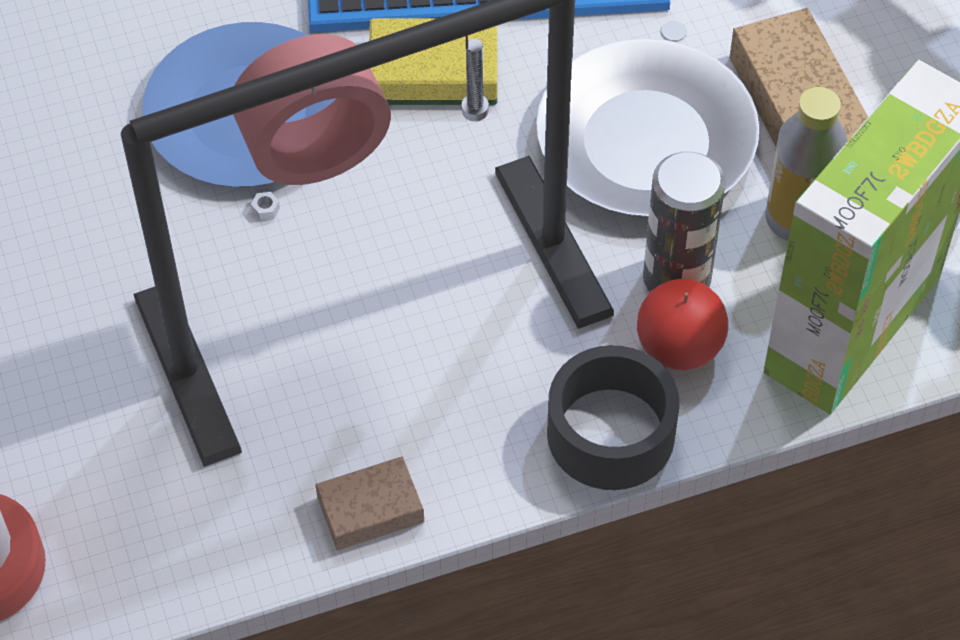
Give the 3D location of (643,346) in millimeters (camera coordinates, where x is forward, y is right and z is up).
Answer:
(1706, 122, -20)

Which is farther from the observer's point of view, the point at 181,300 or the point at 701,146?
the point at 701,146

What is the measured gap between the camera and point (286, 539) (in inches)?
65.05

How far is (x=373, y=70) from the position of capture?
1.84 metres

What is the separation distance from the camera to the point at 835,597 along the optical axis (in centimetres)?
250.5

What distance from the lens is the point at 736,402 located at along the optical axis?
5.616ft

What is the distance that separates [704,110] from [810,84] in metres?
0.09

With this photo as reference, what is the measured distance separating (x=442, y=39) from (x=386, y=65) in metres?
0.34

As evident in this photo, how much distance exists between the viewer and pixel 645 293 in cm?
176.4

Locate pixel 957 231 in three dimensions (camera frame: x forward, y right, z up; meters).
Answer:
(1.794, 0.374, 0.069)

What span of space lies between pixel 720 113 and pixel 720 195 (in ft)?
0.68

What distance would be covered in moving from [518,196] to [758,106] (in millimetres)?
215

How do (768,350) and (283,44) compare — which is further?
(768,350)

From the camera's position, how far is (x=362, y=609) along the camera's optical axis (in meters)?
2.50

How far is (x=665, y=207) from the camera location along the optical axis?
1655 millimetres

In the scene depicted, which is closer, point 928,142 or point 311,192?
point 928,142

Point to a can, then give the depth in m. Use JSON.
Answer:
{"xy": [683, 219], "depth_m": 1.657}

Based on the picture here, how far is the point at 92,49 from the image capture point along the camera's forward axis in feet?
6.22
